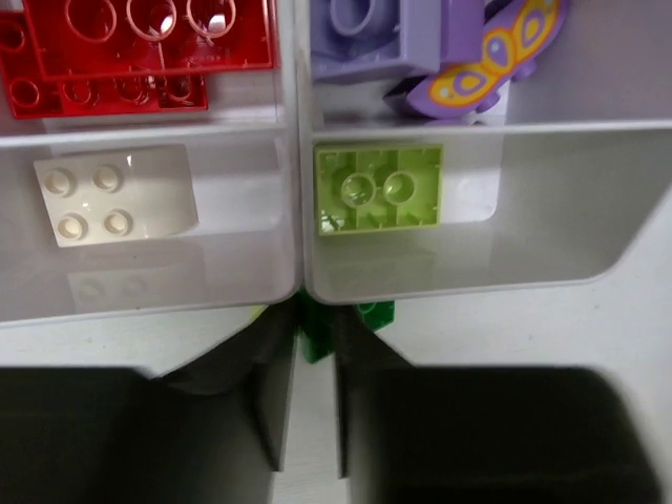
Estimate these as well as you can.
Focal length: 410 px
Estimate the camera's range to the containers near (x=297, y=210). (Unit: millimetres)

94 mm

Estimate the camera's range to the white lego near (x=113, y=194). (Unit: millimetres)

147 mm

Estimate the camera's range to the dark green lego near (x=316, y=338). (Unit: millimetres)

145 mm

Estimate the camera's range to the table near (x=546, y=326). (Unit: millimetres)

215 mm

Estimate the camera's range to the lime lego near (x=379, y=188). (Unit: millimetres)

156 mm

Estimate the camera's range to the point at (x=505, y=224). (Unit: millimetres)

176 mm

